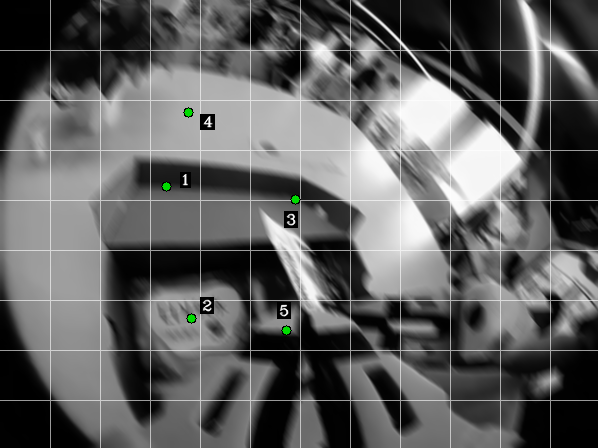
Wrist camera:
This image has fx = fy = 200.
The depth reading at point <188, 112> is 38.6 cm.
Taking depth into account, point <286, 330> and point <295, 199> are 29.2 cm apart.
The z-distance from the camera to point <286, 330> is 8.1 cm.
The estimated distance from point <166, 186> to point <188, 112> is 29.2 cm.
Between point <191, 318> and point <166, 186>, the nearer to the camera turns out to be point <191, 318>.
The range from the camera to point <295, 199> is 35.9 cm.
